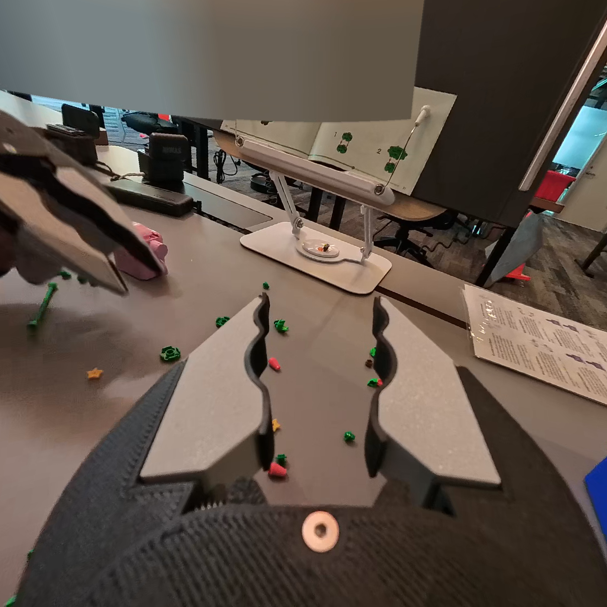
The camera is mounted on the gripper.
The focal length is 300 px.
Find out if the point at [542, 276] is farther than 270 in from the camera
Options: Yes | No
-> No
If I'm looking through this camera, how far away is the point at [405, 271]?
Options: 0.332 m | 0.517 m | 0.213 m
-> 0.517 m
